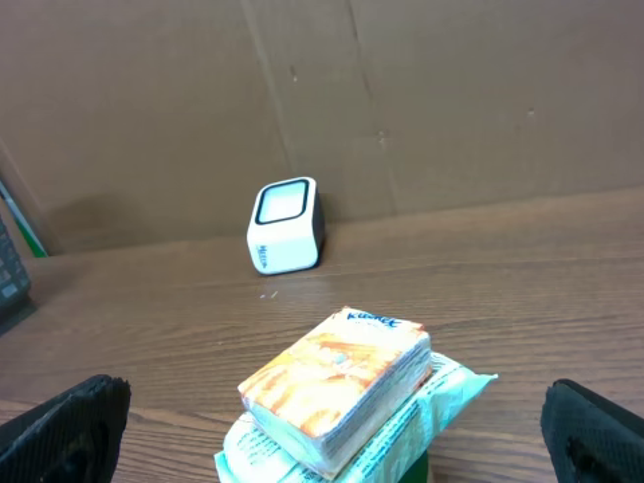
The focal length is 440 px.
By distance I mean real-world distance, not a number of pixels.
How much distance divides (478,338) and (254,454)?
24.3 centimetres

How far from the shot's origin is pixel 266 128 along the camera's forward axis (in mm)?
653

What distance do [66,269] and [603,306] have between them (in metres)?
0.886

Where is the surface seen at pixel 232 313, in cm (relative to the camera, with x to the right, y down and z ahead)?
(-10.5, 8.5, 52.1)

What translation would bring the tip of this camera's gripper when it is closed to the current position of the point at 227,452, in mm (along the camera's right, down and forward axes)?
(-44, 57, 95)

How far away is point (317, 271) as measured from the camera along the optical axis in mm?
556

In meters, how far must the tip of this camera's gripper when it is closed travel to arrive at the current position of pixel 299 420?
0.081

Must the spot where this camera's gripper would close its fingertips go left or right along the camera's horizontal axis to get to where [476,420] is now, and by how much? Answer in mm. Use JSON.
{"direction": "right", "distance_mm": 104}

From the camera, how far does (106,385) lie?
0.294ft

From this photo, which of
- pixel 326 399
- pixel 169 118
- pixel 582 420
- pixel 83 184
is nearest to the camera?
pixel 582 420

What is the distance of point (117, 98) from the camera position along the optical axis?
0.718 meters

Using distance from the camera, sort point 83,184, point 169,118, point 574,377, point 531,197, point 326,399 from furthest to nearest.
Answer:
1. point 83,184
2. point 169,118
3. point 531,197
4. point 574,377
5. point 326,399

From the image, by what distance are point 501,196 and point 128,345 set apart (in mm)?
511

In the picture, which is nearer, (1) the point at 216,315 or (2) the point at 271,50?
(1) the point at 216,315

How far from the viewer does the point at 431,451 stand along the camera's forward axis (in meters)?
0.286

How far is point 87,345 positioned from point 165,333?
0.364 feet

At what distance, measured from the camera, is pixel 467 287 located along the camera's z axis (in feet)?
1.434

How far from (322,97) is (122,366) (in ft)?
1.374

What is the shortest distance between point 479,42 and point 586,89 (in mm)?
135

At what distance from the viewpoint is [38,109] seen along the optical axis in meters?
0.787

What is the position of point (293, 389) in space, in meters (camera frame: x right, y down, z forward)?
(-0.012, 0.062, 0.182)

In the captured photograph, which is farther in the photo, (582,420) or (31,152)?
(31,152)

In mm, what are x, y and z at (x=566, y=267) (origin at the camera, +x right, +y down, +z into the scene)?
(241, 26, 418)

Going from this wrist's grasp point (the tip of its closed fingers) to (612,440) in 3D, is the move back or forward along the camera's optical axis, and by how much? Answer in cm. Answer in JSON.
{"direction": "back", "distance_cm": 2.5}

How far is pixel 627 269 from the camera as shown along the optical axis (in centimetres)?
39.3

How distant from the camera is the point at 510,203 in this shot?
579mm
